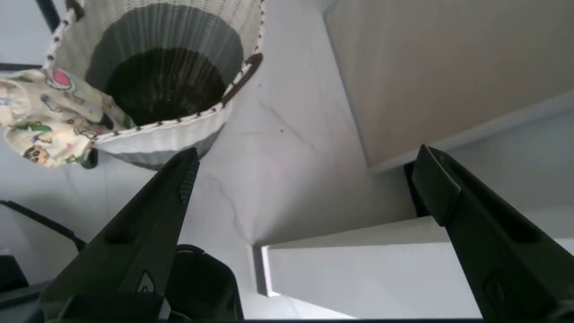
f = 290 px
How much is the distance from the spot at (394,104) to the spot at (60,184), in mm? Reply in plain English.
Measured in 3D, the distance from the spot at (394,104) to the spot at (60,184) is 1137 millimeters.
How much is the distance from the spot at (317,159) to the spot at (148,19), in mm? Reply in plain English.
Measured in 3D, the distance from the spot at (317,159) to the spot at (148,19) is 740 millimeters.
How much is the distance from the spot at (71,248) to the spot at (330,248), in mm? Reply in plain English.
Measured in 3D, the distance from the spot at (71,248) to the spot at (330,248) is 675 millimeters.
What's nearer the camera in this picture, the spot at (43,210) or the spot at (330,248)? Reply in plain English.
In this photo, of the spot at (43,210) and the spot at (330,248), the one closer to the camera is the spot at (330,248).
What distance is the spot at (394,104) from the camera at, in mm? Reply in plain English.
The camera is separated from the spot at (394,104) by 1142 millimeters.
